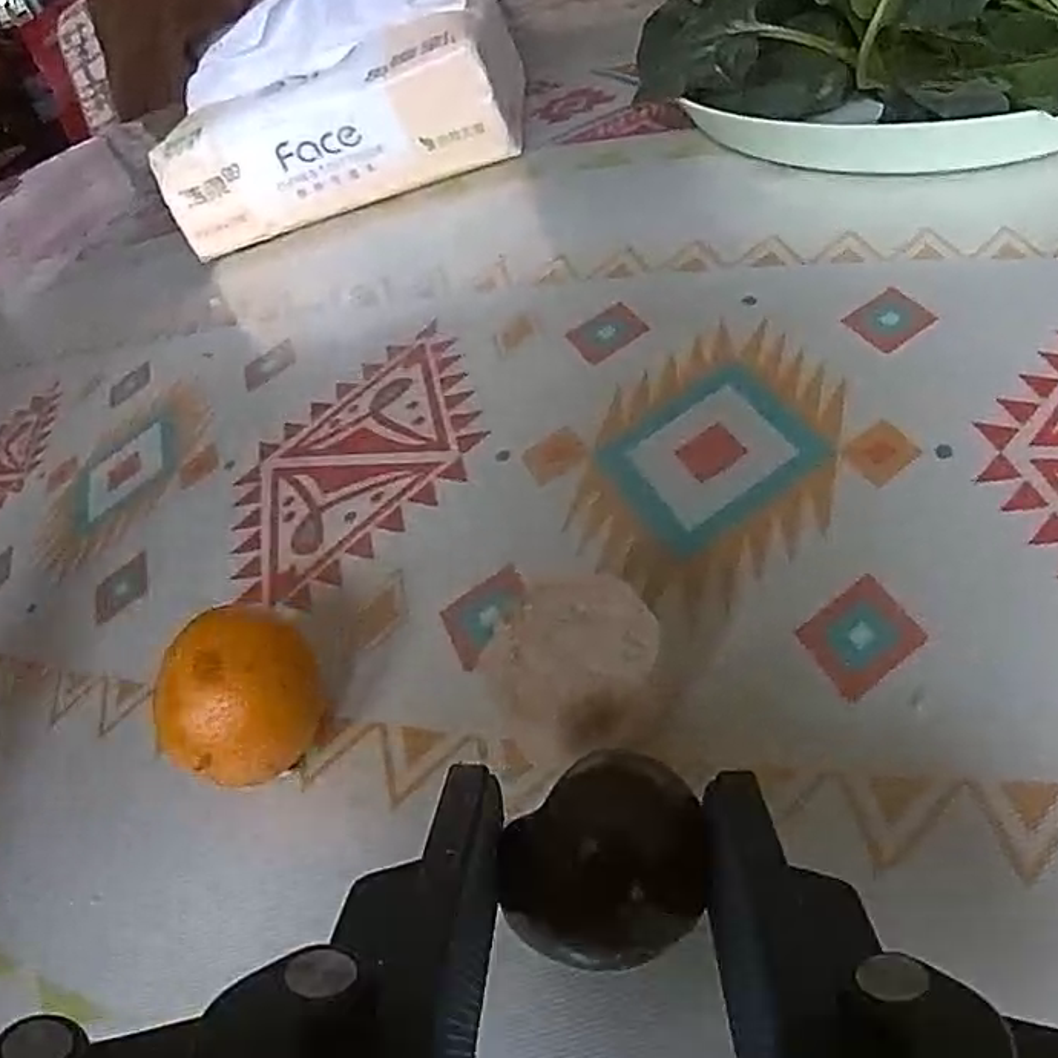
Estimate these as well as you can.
**Question:** Someone ordered these by distance from the lens, farthest first: the small dark round fruit at (603, 860), then the orange at (235, 672). Is that correct or wrong?
**Answer:** wrong

**Question:** If the picture were mirrored horizontally, on which side of the pale knobbly fruit at (572, 649) would the orange at (235, 672) show up, right or left?
**Answer:** right

**Question:** Would rotating the camera to the right push the orange at (235, 672) further from the centre of view?
**Answer:** yes

**Question:** If each object's y is its pixel distance from the top edge of the image, which is nearer zero, the small dark round fruit at (603, 860) or the orange at (235, 672)?
**Answer:** the orange

